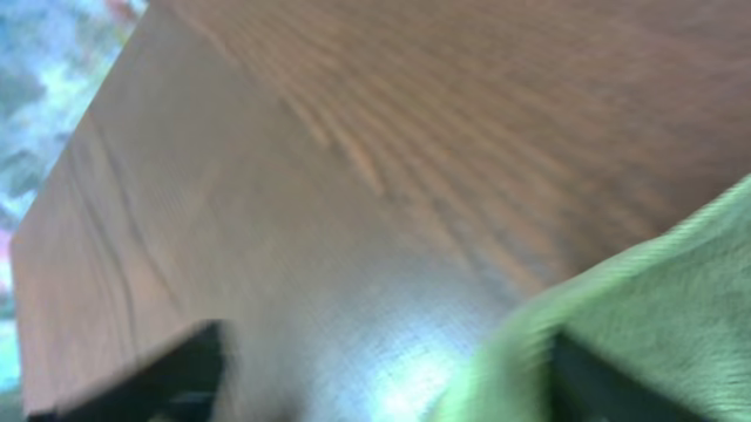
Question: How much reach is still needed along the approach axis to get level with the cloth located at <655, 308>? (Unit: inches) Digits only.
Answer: 1.5

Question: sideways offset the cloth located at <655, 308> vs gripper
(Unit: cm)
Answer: right: 10.2

